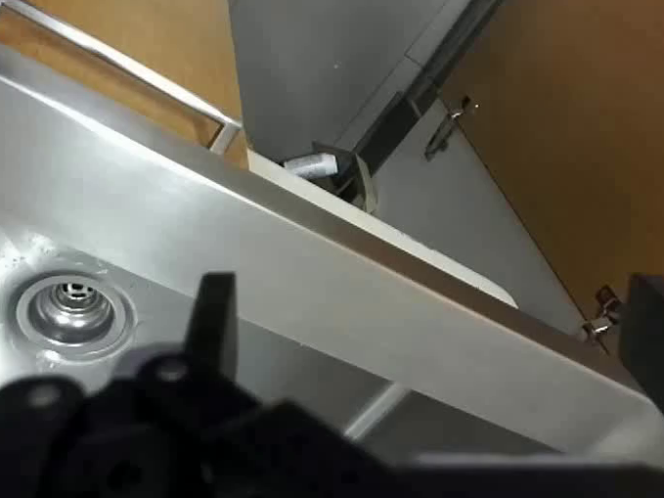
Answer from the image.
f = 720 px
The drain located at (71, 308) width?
Roughly 12.0 cm.
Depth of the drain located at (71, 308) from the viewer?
Roughly 75.7 cm.
